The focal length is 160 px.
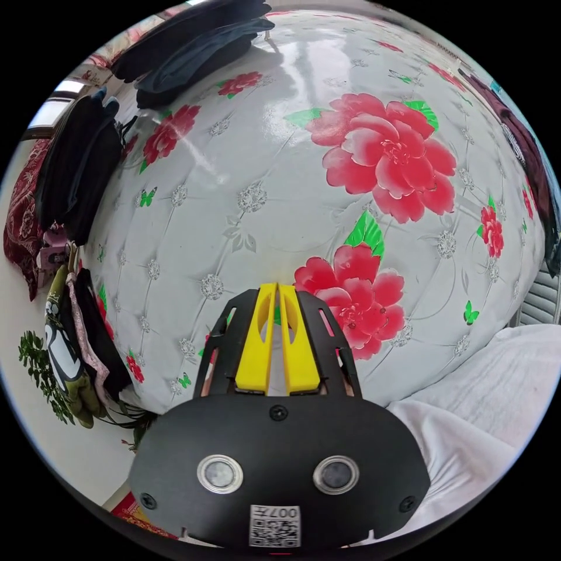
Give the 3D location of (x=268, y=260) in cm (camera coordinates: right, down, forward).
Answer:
(-1.6, -2.9, 19.0)

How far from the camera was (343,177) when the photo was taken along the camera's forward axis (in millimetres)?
158

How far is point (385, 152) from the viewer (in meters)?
0.139

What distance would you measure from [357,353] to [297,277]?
122mm

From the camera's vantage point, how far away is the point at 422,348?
0.544ft

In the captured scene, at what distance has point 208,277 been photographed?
0.683 feet

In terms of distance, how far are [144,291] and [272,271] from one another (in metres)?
0.252

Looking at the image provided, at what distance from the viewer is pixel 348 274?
17.6 centimetres

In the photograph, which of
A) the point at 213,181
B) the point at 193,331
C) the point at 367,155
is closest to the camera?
the point at 367,155

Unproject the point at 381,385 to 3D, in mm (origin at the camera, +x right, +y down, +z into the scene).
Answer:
(143, 145, 182)

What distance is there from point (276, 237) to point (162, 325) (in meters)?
0.248

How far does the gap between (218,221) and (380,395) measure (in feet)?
1.097

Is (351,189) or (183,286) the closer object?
(351,189)

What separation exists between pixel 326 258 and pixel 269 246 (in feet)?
0.219

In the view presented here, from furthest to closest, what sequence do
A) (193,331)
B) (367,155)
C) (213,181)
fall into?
(193,331), (213,181), (367,155)

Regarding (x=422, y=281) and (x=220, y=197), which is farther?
(x=220, y=197)

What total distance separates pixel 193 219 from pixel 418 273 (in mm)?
304

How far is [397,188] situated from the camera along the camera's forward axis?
146 mm

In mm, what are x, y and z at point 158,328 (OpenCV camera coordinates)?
(-227, 80, 246)

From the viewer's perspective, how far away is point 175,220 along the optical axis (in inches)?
8.18

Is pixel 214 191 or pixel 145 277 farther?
pixel 145 277

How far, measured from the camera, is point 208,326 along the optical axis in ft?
0.721

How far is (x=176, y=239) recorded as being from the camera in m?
0.212
